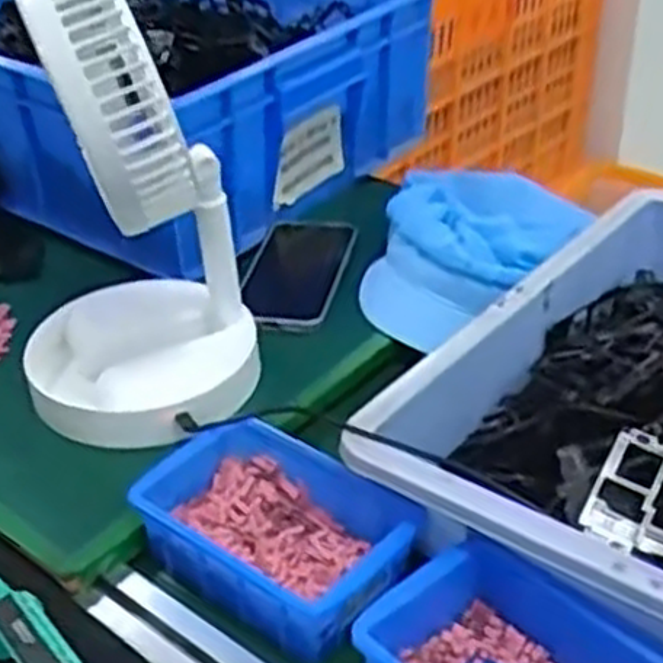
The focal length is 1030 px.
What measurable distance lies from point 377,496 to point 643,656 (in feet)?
0.552

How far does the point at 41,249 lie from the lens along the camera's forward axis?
0.854 m

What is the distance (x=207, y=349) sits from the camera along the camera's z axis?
2.255 feet

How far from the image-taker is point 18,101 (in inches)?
30.62

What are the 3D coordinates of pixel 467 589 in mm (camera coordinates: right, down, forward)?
(71, 134, 535)

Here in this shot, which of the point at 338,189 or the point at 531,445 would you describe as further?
the point at 338,189

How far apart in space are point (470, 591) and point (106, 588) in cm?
20.5

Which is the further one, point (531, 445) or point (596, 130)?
point (596, 130)

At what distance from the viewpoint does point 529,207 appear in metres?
0.841

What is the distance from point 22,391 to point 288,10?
44.4 cm

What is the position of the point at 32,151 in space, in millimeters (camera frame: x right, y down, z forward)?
(-238, -143, 813)

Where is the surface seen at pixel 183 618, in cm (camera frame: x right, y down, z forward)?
(-8.3, 16.2, 57.0)

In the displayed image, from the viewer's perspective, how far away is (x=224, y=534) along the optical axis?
590mm

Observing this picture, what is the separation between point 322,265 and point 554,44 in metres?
0.675

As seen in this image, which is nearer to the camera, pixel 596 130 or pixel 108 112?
pixel 108 112

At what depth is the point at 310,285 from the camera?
92.1cm

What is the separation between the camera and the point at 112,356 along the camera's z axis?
0.691 m

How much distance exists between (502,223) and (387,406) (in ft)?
0.885

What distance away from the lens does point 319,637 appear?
525 millimetres

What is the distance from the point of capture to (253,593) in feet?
1.763

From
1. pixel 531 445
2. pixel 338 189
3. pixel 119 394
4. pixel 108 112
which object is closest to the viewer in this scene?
pixel 108 112

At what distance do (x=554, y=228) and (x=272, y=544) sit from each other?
1.201ft

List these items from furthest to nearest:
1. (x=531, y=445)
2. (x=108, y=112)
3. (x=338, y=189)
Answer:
(x=338, y=189)
(x=531, y=445)
(x=108, y=112)
